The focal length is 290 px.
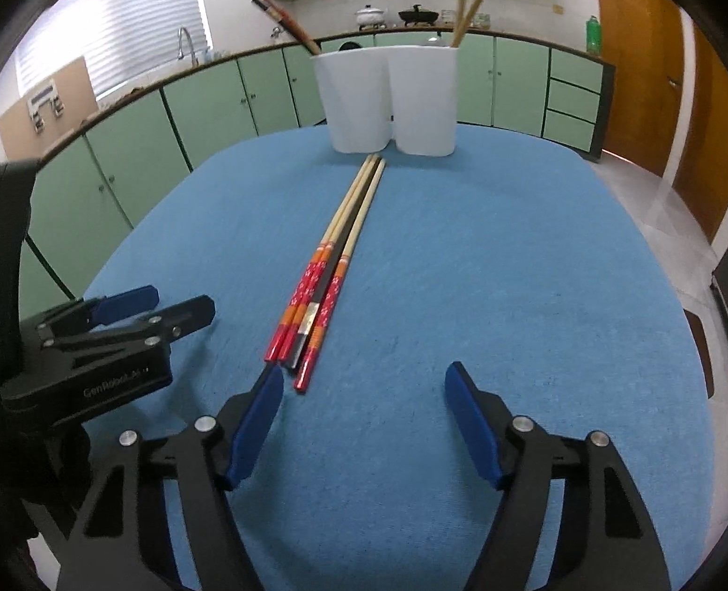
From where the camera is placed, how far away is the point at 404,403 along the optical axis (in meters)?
0.119

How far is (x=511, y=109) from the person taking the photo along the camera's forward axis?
56.27 inches

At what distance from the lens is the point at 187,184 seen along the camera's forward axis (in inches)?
13.10

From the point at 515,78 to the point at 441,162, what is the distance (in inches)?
71.68

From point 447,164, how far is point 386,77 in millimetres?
109

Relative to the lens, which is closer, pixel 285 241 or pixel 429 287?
pixel 429 287

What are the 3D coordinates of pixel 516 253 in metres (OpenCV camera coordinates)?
(0.101, -0.028, 0.170)

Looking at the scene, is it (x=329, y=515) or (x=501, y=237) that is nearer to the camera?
(x=329, y=515)

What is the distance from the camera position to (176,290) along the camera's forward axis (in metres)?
0.186

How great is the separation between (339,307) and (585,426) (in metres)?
0.144

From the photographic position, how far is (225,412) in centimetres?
7.8

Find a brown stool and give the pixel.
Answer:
(701, 346)

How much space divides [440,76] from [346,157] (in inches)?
5.40

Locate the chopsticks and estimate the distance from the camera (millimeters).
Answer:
(336,251), 181 millimeters

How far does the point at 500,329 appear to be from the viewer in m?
0.136

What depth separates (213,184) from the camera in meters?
0.307

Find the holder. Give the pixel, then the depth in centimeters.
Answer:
[387, 106], 25.4 centimeters

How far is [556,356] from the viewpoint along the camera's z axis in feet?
0.394

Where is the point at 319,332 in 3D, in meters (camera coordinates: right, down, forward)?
(-0.022, 0.018, 0.142)

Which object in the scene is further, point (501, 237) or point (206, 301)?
point (501, 237)
